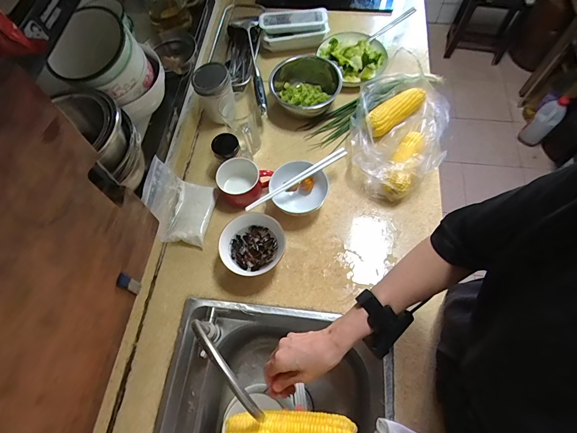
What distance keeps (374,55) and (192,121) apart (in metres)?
0.488

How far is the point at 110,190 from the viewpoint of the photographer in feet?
1.501

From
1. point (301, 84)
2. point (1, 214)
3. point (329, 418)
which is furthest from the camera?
point (301, 84)

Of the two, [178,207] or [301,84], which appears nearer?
[178,207]

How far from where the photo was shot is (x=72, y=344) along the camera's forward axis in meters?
0.400

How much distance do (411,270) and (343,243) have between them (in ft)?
0.860

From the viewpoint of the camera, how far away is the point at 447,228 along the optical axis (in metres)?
0.408

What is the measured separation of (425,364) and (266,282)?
32.5cm

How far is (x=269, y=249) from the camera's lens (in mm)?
636

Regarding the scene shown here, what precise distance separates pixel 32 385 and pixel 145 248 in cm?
23.6

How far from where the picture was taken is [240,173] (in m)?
0.749

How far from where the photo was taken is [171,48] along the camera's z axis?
77.6 cm

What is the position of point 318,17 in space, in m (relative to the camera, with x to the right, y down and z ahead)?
(0.077, -0.513, 0.848)

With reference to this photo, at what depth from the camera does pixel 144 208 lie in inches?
20.64

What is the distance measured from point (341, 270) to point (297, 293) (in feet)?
0.327

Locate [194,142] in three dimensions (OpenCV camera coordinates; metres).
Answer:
(-0.227, -0.178, 0.788)

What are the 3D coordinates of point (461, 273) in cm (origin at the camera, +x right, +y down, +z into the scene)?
(21.6, 7.2, 41.1)

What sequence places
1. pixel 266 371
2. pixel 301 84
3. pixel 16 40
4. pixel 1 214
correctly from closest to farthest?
pixel 1 214 → pixel 16 40 → pixel 266 371 → pixel 301 84

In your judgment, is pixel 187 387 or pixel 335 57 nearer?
pixel 187 387

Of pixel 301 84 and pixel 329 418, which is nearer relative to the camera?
pixel 329 418

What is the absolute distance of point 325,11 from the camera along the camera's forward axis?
0.852m

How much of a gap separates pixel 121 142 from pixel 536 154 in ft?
5.991

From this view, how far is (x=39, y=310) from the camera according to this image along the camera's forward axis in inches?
13.39
